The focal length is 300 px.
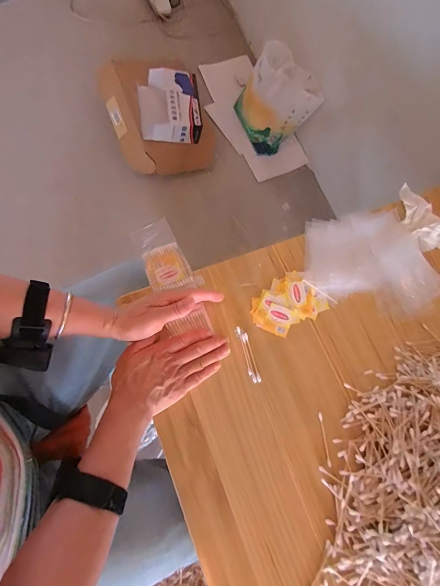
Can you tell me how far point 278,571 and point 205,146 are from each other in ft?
4.485

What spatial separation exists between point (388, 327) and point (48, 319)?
0.496m

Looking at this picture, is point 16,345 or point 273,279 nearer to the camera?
point 16,345

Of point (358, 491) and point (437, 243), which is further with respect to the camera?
point (437, 243)

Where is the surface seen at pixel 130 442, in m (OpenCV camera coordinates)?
(-0.103, 0.173, 0.349)

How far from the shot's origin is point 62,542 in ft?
0.903

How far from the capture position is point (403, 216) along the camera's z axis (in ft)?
1.771

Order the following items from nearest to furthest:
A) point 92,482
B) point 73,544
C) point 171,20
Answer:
point 73,544
point 92,482
point 171,20

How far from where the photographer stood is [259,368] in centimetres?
45.6

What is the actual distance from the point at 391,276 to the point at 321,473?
322mm

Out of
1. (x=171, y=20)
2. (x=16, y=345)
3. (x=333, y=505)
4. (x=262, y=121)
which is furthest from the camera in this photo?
(x=171, y=20)

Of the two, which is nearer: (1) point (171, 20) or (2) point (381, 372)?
(2) point (381, 372)

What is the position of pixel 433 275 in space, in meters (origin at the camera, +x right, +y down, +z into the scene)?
(0.362, -0.030, 0.512)

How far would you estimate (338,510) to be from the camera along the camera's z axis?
1.388 feet

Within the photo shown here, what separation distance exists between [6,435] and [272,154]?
1.334 metres

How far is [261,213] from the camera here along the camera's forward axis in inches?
47.60

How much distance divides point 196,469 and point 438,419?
0.352 m

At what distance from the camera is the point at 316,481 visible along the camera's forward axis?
43.8cm

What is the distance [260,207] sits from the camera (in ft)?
4.017

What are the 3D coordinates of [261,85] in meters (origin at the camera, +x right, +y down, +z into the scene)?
(0.150, -0.754, 1.075)

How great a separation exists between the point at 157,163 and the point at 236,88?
0.824m

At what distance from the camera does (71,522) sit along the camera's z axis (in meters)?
0.285

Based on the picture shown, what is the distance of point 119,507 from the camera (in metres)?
0.318
